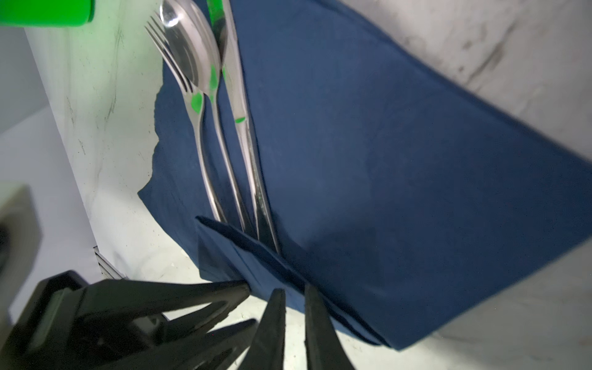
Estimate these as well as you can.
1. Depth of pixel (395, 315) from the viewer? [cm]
8.7 cm
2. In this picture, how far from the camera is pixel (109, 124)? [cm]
25.0 cm
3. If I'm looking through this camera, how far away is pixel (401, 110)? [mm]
69 mm
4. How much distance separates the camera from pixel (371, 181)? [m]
0.080 m
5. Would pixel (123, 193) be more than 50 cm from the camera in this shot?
no
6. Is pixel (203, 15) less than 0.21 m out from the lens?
yes
